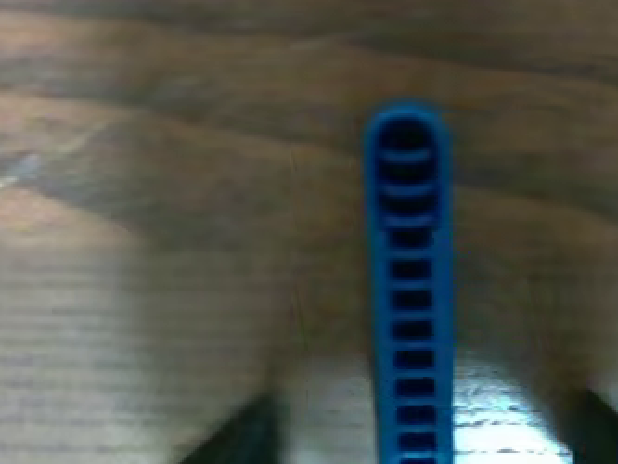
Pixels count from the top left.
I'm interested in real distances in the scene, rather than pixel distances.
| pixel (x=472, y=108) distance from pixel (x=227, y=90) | 3 cm. |
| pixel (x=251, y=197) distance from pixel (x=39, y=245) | 3 cm. |
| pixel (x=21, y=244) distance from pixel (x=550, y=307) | 8 cm. |
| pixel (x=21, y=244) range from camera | 10 cm. |
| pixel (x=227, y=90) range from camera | 9 cm. |
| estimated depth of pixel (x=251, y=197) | 9 cm. |
